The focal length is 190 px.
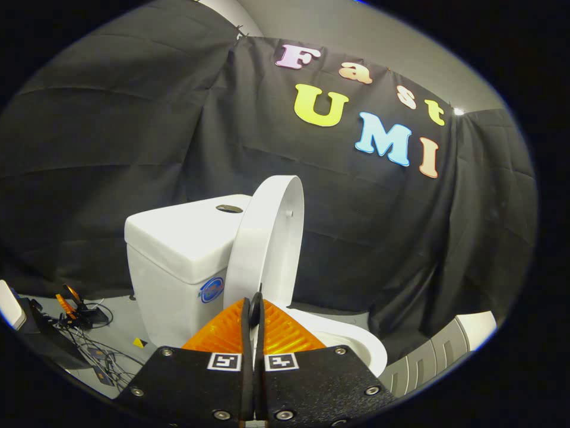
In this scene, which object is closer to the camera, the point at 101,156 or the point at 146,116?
the point at 101,156

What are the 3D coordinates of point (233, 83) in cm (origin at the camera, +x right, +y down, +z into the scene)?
(-31.3, -104.7, 98.8)

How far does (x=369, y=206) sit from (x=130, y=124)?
4.882 ft

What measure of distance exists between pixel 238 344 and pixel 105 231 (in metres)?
1.017

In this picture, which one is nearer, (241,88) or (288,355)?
(288,355)

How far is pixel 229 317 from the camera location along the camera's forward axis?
0.357ft

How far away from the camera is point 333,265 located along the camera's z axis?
124.4 cm

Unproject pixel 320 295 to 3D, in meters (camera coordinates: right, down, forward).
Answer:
(0.286, 0.683, 1.289)

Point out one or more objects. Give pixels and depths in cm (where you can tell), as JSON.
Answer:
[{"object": "floor", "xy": [113, 328]}, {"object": "tank", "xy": [181, 261], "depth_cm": 15.2}]

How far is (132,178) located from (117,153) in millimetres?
186

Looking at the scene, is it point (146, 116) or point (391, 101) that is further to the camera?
point (391, 101)

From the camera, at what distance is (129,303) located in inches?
26.70

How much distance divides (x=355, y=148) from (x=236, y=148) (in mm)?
779

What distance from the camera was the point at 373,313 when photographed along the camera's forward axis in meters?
1.314

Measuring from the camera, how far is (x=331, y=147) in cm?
115.0

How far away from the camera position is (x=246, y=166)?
1.175 meters

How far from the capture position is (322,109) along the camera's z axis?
3.688 feet

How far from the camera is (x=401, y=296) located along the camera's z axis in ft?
3.817
